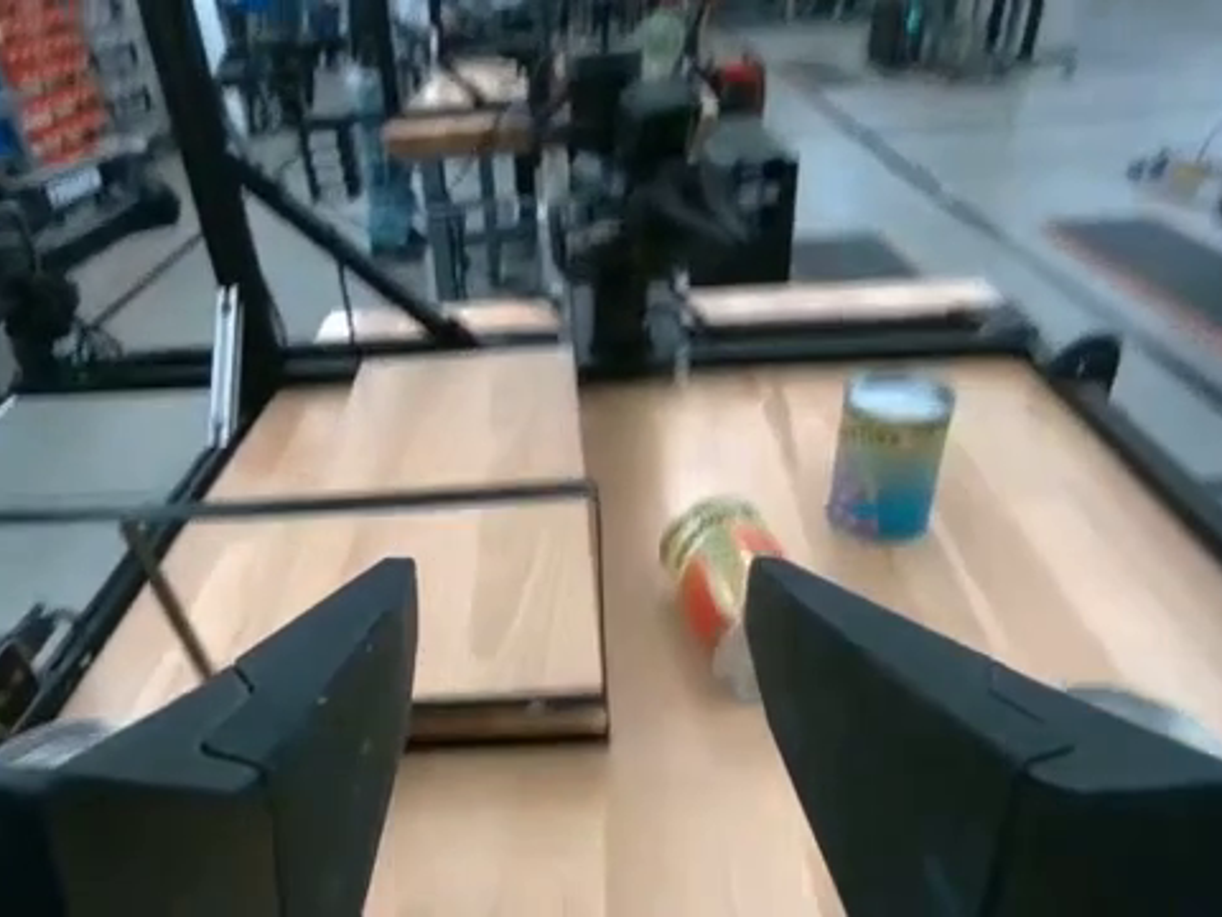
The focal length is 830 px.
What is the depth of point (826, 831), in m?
0.086
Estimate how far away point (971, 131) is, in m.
4.303
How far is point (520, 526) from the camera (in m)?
0.534
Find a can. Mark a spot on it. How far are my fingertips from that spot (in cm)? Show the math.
Where the fingertips would meet: at (598, 594), depth ≈ 10.9 cm
Can: at (899, 403), depth ≈ 52.0 cm
Forward = object depth - fingertip depth = 52.0 - 10.9 = 41.1 cm
Right of the fingertips ≈ 23.2 cm
Down from the fingertips ≈ -5.0 cm
Straight-line distance = sqrt(forward^2 + right^2 + down^2) = sqrt(41.1^2 + 23.2^2 + (-5.0)^2) = 47.5 cm
